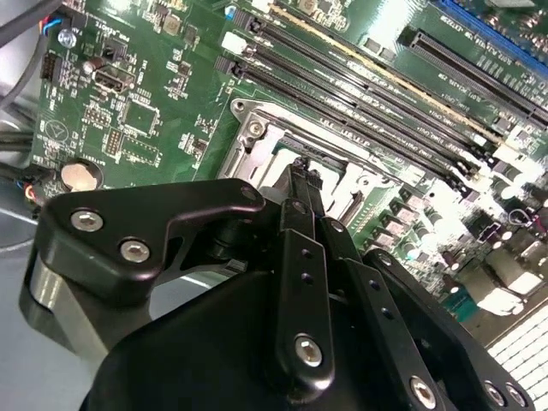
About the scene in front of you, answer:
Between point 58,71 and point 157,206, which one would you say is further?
point 58,71

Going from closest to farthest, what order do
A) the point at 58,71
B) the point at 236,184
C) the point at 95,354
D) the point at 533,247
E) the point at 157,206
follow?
the point at 95,354, the point at 157,206, the point at 236,184, the point at 58,71, the point at 533,247

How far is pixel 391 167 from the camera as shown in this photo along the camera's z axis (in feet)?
0.642

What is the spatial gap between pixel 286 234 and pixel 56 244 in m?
0.056

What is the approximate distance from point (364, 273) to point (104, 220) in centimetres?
6.9

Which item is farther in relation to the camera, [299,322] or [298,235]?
[298,235]

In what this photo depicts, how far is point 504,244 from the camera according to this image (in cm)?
22.0

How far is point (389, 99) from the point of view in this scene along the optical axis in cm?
17.4

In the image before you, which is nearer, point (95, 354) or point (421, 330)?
point (95, 354)

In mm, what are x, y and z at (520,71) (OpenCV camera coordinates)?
(124, -66, 168)

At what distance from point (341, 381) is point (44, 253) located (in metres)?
0.066

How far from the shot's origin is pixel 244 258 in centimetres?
11.2

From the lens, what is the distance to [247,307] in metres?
0.076

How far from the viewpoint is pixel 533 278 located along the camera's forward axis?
202mm

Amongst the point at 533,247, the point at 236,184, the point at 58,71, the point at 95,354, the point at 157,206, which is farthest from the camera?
the point at 533,247

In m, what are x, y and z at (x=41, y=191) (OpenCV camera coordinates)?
(-0.137, -0.007, 0.198)

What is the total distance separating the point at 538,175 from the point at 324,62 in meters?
0.146

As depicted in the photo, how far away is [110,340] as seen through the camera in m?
0.063

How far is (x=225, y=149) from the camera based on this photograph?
19.1cm

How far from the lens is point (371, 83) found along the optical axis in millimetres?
169

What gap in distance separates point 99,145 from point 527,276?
10.32 inches

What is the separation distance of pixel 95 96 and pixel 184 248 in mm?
126

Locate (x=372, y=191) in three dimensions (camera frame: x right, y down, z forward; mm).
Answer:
(60, -7, 204)
